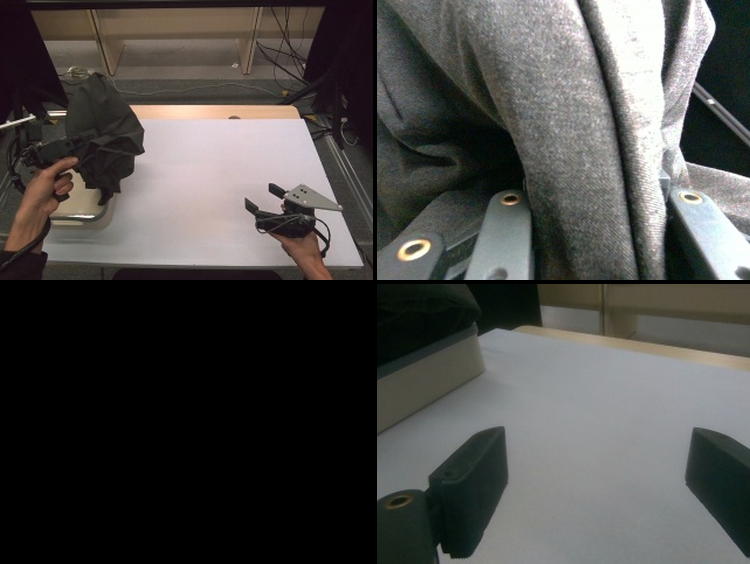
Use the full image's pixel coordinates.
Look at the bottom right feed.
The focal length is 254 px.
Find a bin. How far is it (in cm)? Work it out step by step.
Pixel: (401, 389)
Opposite edges: (395, 362), (415, 411)
Size in pixels = sqrt((415 - 395)^2 + (411 - 362)^2) = 53 px
True size ≈ 7.5 cm
Distance = focal length * true size / size in pixels = 254 * 7.5 / 53 = 35.9 cm
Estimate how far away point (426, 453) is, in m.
0.320
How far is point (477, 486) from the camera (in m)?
0.072
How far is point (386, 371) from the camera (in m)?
0.334
